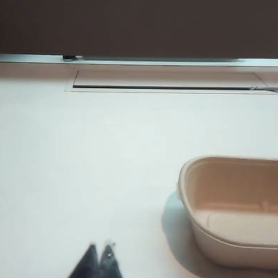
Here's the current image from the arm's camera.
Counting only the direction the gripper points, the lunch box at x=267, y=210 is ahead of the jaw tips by 7.3 inches.
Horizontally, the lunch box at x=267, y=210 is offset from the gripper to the right.
